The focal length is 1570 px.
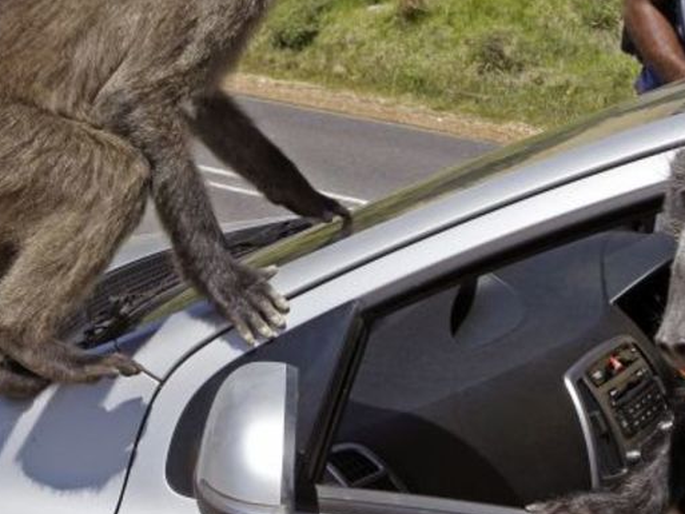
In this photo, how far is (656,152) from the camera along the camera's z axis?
2.50 m

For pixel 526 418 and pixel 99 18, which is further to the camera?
pixel 99 18

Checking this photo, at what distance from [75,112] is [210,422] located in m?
1.59

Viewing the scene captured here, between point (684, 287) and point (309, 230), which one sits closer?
point (684, 287)

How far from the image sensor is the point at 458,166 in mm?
3362

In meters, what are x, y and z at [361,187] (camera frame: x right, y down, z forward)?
(0.12, -0.46, 10.41)

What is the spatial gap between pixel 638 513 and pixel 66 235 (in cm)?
150

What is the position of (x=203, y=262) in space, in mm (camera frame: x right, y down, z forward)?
(-267, 9, 3064)

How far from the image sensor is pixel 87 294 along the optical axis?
343 cm

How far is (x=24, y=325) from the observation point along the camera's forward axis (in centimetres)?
317

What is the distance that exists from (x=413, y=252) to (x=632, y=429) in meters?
0.97

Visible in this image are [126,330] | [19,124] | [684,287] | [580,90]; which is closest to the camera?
[684,287]

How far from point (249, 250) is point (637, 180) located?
1.33 metres

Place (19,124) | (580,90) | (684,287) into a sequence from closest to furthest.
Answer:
(684,287)
(19,124)
(580,90)

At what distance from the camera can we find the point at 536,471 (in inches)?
124

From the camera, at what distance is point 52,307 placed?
10.8ft

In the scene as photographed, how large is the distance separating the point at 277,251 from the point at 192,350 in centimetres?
59

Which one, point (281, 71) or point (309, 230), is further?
point (281, 71)

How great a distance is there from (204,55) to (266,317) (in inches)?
60.0

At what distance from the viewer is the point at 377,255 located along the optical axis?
257 cm

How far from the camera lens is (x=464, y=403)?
3.18 m

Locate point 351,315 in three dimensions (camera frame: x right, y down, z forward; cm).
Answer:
(2, 10, 256)

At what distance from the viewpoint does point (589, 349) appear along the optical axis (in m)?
3.34
